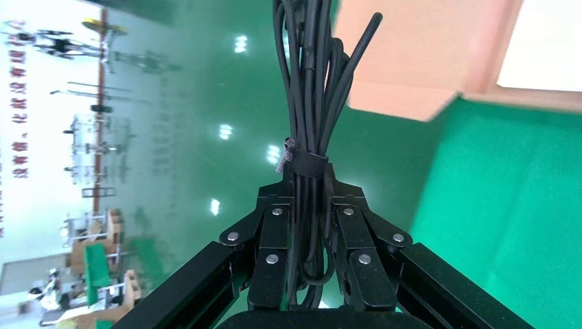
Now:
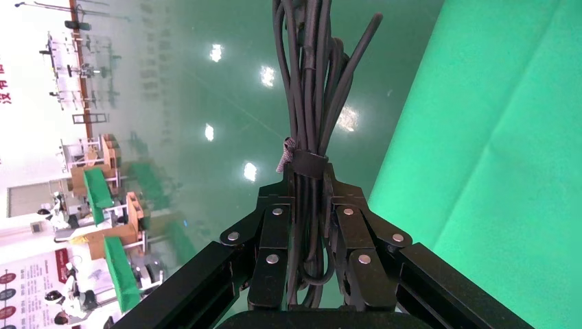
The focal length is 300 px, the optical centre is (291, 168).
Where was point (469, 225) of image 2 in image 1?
out of view
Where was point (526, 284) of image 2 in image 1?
out of view
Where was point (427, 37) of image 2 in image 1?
[431, 155]
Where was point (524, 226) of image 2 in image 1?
out of view
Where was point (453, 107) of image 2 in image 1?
[460, 216]
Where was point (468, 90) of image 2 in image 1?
[472, 202]
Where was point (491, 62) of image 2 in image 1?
[489, 180]
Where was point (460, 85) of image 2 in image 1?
[464, 197]
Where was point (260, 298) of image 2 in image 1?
on the gripper
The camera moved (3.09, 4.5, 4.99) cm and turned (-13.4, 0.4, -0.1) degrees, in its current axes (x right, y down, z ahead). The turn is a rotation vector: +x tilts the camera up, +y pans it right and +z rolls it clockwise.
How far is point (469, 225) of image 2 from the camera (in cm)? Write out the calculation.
Same point in image 1: out of view, so can't triangulate
Depth ≈ 37.4 cm
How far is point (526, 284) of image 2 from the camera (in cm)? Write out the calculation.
Same point in image 1: out of view, so can't triangulate
Depth ≈ 33.9 cm
